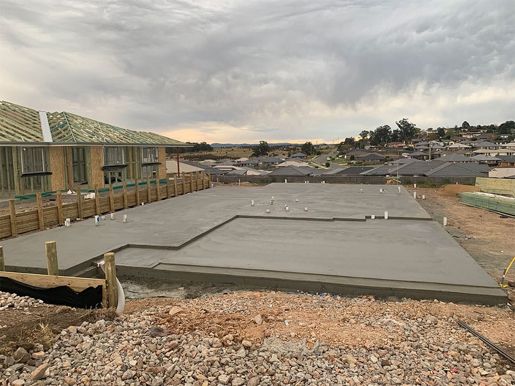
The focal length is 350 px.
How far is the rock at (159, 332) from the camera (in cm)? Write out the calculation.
Endpoints: (150, 332), (168, 332)
True size: about 26.1 cm
Size in pixels = 168 - 150 = 18 px
Distance = focal length * true size / size in pixels = 350 * 26.1 / 18 = 507.5 cm
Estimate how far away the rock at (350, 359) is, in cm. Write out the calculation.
Endpoints: (342, 357), (356, 362)
True size: about 19.1 cm
Size in pixels = sqrt((356 - 342)^2 + (362 - 357)^2) = 15 px
Distance = focal length * true size / size in pixels = 350 * 19.1 / 15 = 445.7 cm
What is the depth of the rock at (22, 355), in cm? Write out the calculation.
Endpoints: (13, 355), (30, 355)
True size: about 20.2 cm
Size in pixels = 30 - 13 = 17 px
Distance = focal length * true size / size in pixels = 350 * 20.2 / 17 = 415.9 cm
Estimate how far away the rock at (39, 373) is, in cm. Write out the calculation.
Endpoints: (31, 380), (47, 364)
True size: about 26.2 cm
Size in pixels = sqrt((47 - 31)^2 + (380 - 364)^2) = 23 px
Distance = focal length * true size / size in pixels = 350 * 26.2 / 23 = 398.7 cm
